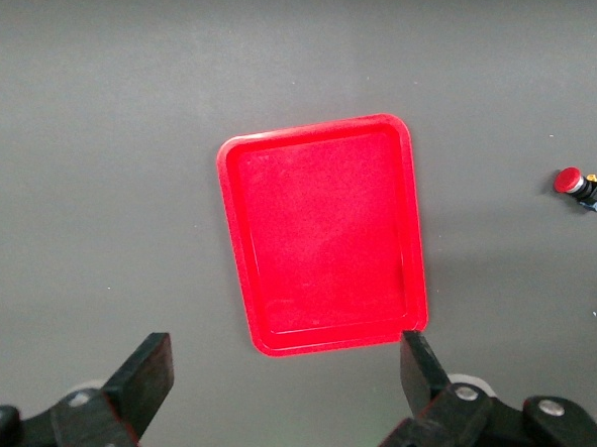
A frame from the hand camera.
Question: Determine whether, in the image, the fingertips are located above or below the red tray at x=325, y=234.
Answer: In the image, the fingertips are below the red tray at x=325, y=234.

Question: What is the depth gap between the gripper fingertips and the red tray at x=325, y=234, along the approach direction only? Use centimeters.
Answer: About 42.0 cm along the axis.

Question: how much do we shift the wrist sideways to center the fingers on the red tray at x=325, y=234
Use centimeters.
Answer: About 3.0 cm right, I think.

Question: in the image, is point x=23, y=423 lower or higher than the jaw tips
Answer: In the image, point x=23, y=423 appears lower than the jaw tips.

